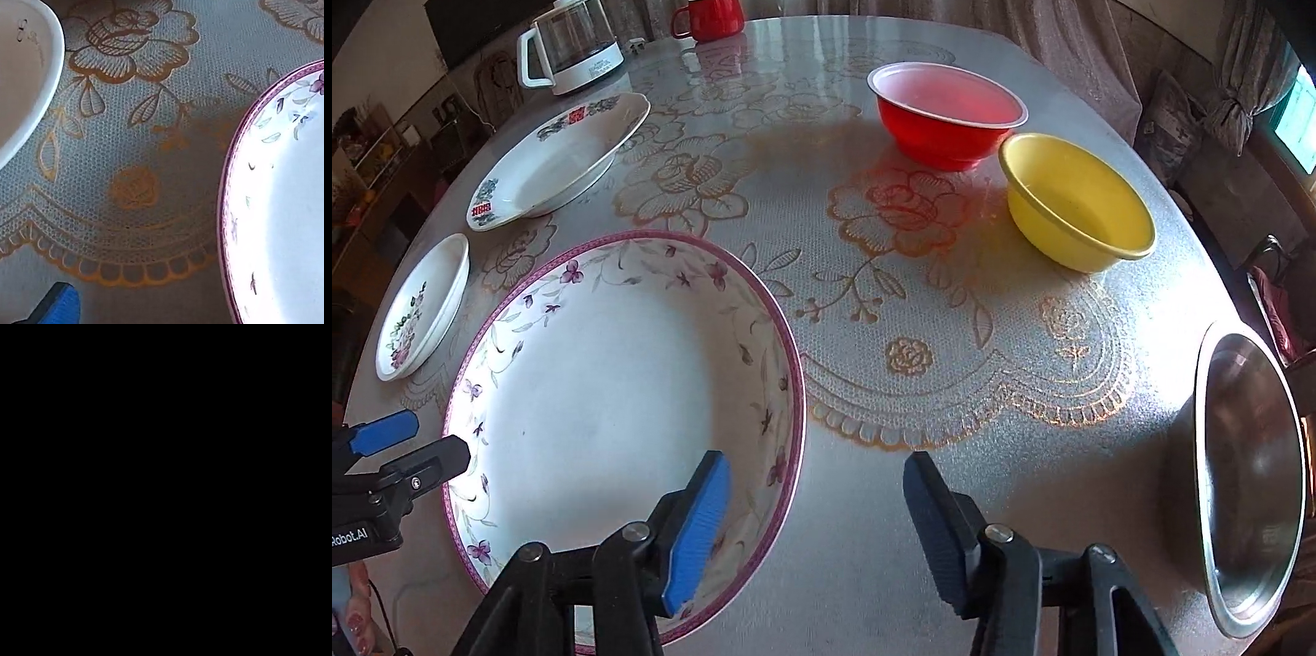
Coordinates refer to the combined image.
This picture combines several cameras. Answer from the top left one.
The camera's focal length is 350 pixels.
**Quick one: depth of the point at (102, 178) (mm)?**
That's 156 millimeters.

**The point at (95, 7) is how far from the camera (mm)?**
Approximately 215 millimeters.

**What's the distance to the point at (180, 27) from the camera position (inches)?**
8.1 inches or so.

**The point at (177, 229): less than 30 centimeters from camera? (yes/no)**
yes

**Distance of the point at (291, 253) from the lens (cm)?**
13.4 centimeters from the camera.

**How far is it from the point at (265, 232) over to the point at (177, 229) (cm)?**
roughly 3.8 centimeters

